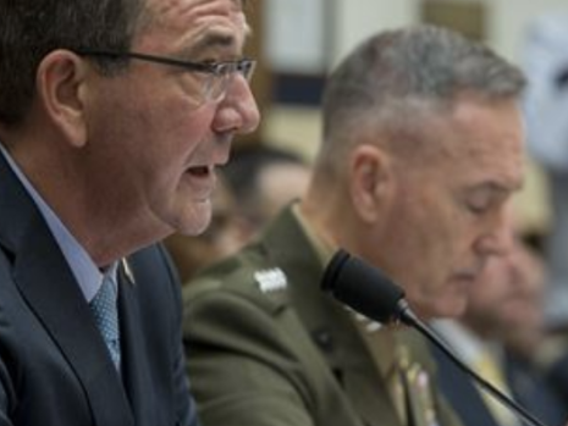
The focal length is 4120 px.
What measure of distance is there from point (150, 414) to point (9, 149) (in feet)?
0.84

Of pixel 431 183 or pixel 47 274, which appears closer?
pixel 47 274

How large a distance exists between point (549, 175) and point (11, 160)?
5908mm

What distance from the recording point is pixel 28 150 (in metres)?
3.51

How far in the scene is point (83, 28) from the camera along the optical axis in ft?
11.3

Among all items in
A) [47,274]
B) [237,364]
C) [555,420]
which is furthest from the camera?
[555,420]

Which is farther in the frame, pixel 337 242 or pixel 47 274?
pixel 337 242

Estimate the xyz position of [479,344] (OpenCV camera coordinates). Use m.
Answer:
(0.42, 0.28, 8.88)

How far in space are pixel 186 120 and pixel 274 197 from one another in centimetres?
367

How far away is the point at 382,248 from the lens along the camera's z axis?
4.82 m

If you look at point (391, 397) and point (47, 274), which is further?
point (391, 397)

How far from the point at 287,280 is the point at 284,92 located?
580 cm

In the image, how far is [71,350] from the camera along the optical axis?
3326mm

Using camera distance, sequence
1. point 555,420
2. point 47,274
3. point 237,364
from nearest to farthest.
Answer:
point 47,274 → point 237,364 → point 555,420

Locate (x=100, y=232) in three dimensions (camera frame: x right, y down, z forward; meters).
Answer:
(-0.16, 0.02, 3.52)

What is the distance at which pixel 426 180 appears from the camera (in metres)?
4.82

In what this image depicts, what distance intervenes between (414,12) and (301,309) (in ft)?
21.4

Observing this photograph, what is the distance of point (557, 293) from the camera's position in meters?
9.87

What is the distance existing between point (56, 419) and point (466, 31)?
7909 mm

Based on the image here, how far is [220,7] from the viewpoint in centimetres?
353

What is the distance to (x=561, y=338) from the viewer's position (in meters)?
9.94

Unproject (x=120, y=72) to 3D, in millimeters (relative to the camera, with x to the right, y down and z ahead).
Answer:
(-138, -118, 3479)

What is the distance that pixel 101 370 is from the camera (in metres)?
3.36
